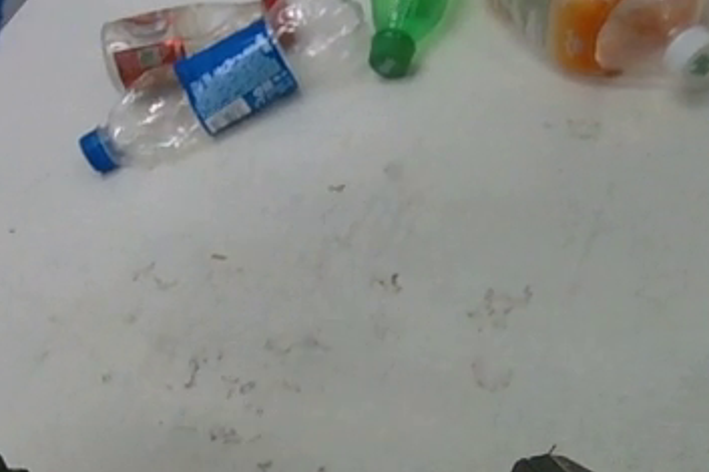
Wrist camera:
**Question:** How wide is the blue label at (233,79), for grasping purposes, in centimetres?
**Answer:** 7.2 centimetres.

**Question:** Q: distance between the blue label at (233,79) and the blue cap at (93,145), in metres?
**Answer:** 0.119 metres.

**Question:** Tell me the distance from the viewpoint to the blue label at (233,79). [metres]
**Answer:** 0.627 metres.

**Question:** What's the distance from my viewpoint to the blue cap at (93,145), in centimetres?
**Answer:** 65.9 centimetres.

